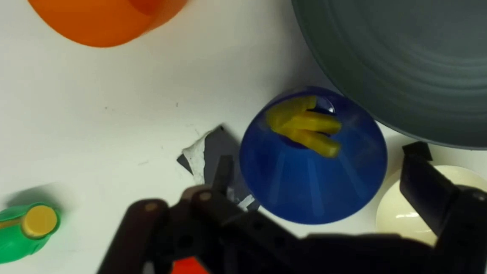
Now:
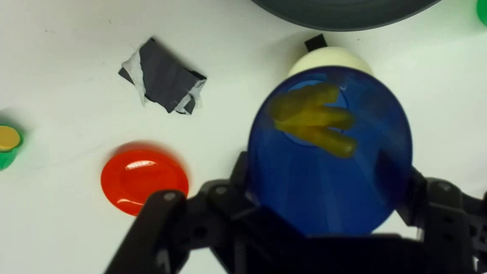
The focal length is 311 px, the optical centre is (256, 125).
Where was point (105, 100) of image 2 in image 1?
[156, 187]
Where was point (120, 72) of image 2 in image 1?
[178, 159]
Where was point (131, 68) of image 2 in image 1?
[192, 156]
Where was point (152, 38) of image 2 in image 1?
[221, 126]
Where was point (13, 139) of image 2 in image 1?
[49, 223]
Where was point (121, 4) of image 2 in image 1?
[192, 88]
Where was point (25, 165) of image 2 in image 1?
[56, 246]
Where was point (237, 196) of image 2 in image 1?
on the gripper
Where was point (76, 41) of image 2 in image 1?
[136, 122]
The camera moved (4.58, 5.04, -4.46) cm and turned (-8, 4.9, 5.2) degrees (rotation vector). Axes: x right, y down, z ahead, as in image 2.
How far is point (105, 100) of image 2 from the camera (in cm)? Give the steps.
In image 1: (156, 187)
Lens distortion: small
Without the rotation = (156, 187) rotated by (8, -4.9, -5.2) degrees = (132, 154)
Disparity in y = 154 - 100 = 54 px
Pixels from centre = 154 - 125 = 29 px
Depth = (focal length * move down - pixels from centre * move ahead) / disparity = (311 * 5.04 - 29 * (-4.46)) / 54 = (1567.44 - (-129.34)) / 54 = 1696.78 / 54 = 31.4 cm
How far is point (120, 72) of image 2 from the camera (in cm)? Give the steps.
In image 1: (178, 159)
Lens distortion: small
Without the rotation = (178, 159) rotated by (8, -4.9, -5.2) degrees = (151, 124)
Disparity in y = 124 - 72 = 52 px
Pixels from centre = 124 - 125 = -1 px
Depth = (focal length * move down - pixels from centre * move ahead) / disparity = (311 * 5.04 - (-1) * (-4.46)) / 52 = (1567.44 - 4.46) / 52 = 1562.98 / 52 = 30.1 cm
